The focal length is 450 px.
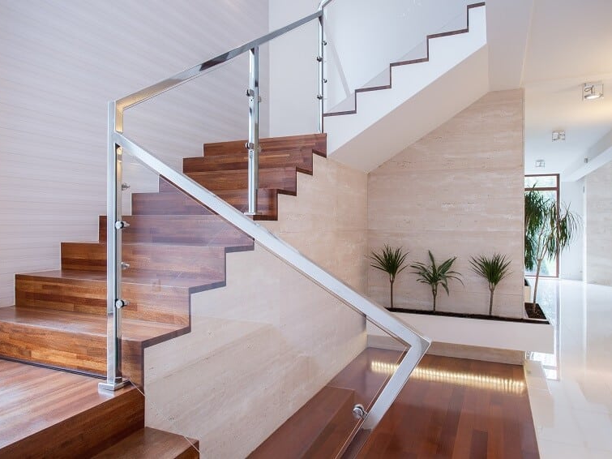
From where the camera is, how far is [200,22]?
429cm

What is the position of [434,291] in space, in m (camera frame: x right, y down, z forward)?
(1.37, 0.66, 4.79)

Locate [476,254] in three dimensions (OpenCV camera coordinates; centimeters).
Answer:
(181, 26, 476)

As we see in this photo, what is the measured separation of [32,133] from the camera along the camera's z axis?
272 centimetres

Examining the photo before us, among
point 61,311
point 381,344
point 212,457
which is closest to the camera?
point 381,344

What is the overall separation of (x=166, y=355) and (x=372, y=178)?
12.9ft

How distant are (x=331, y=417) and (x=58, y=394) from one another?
1048mm

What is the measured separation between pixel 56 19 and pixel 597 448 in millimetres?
4293

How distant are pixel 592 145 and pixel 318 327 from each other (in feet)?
27.2

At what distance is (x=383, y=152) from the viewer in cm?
475

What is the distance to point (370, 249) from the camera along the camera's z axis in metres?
5.23

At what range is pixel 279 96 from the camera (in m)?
5.00

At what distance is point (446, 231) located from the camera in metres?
4.89

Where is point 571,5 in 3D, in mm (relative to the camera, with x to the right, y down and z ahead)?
(1756, -1485, 2971)

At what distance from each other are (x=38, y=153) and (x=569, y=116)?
231 inches

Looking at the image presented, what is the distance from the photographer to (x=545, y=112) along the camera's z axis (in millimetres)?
5517

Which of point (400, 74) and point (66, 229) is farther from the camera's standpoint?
point (400, 74)

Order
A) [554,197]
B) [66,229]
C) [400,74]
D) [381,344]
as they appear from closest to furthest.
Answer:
[381,344] → [66,229] → [400,74] → [554,197]

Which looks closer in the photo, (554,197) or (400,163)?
(400,163)

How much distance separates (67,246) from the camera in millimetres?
2861

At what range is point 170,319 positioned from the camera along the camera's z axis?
161 cm

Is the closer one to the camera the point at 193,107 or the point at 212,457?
the point at 212,457

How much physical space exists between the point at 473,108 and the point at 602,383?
285 cm
